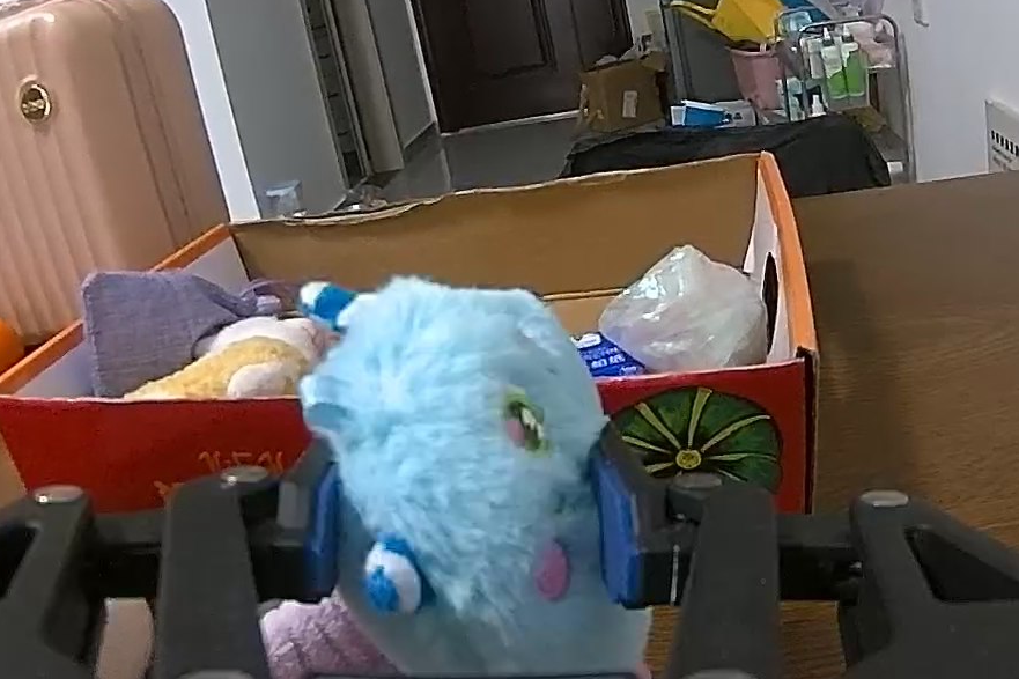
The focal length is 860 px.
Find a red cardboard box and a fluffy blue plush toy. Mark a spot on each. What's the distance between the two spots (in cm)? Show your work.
Red cardboard box: pixel (569, 241), depth ≈ 46.5 cm
Fluffy blue plush toy: pixel (453, 407), depth ≈ 11.1 cm
Gap in the image plane ≈ 5.8 cm
Depth gap = 46.5 − 11.1 = 35.4 cm
Straight-line distance = √(gap in the image plane² + depth gap²) = √(5.8² + 35.4²) = 35.9 cm
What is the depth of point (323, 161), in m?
3.49
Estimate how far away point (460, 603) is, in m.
0.10
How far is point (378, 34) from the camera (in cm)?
408.1
